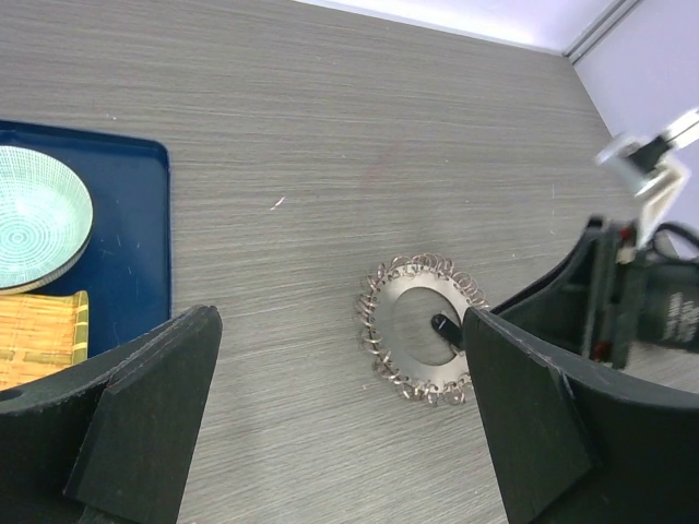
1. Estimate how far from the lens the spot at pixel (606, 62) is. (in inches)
The camera is 32.5 inches from the spot at pixel (606, 62).
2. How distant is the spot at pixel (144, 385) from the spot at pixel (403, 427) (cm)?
Around 33.7 centimetres.
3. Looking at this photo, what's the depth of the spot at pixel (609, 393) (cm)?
That's 7.3 centimetres.
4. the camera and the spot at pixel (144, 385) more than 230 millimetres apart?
No.
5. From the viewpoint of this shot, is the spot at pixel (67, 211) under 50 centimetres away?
Yes.
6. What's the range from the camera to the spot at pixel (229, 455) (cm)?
32.9 centimetres or so.
